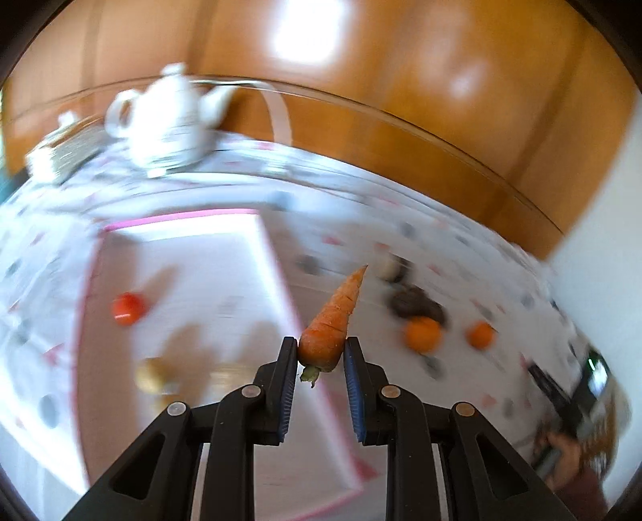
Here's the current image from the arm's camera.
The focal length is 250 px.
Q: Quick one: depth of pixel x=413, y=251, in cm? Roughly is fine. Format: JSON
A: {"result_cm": 38}
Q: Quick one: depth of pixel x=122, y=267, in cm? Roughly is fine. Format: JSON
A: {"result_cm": 20}
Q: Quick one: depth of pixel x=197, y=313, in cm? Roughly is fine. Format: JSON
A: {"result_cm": 20}
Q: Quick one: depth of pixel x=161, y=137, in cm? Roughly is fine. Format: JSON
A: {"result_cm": 28}
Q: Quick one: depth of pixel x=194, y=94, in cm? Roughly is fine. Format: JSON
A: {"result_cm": 28}
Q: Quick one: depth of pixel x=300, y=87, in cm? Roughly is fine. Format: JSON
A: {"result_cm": 36}
